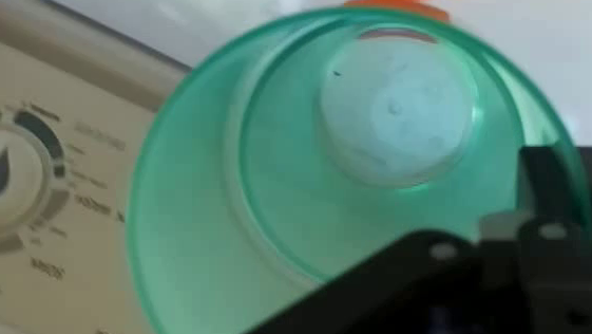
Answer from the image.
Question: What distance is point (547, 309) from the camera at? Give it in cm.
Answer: Somewhere near 9.6 centimeters.

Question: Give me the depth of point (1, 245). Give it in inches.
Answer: 18.0 inches or so.

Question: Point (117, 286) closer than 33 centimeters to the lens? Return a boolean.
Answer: False

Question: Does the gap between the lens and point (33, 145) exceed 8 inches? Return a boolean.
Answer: True

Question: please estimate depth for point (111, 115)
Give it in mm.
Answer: About 502 millimeters from the camera.

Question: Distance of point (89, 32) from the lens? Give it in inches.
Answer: It's roughly 20.5 inches from the lens.

